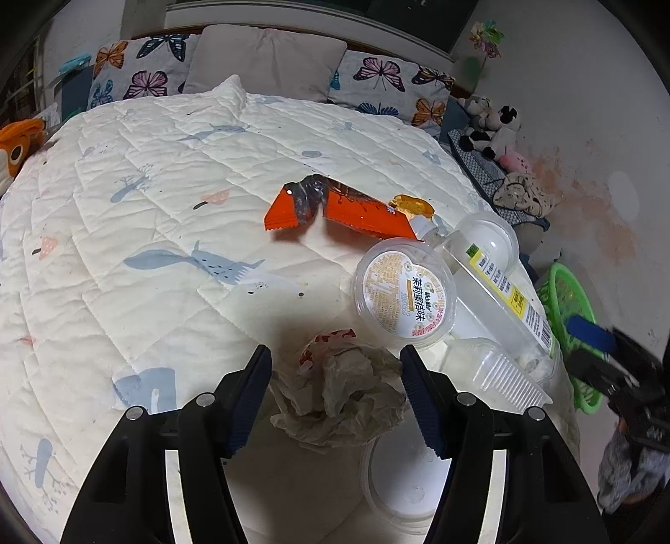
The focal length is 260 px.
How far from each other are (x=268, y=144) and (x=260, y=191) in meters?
0.089

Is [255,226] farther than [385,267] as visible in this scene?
Yes

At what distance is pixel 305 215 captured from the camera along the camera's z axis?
0.159 m

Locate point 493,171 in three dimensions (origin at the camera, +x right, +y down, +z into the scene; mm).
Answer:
(724, -516, 932)

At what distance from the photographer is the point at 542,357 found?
131mm

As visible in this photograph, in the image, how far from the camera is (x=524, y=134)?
86.8cm

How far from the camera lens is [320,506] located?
10.0cm

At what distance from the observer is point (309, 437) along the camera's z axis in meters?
0.104

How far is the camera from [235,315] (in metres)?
0.147

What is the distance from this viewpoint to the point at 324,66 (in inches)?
28.31

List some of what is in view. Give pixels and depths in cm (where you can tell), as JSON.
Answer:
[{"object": "green basket", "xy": [574, 335]}, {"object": "clear bottle", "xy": [498, 293]}, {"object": "orange snack wrapper", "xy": [335, 209], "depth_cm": 15.2}, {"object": "clear ribbed tray", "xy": [498, 377]}, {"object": "round lidded cup", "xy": [404, 289], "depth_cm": 15.4}, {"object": "crumpled paper wrapper", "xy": [344, 393], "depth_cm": 10.1}]

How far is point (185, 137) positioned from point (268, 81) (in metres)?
0.749

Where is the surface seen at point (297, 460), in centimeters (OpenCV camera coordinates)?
(-2.0, 9.2, 11.2)

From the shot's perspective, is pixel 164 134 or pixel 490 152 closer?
pixel 164 134

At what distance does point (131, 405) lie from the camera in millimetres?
98

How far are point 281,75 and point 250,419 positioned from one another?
1.042 meters

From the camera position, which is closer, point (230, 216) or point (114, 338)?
point (114, 338)

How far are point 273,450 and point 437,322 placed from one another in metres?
0.119
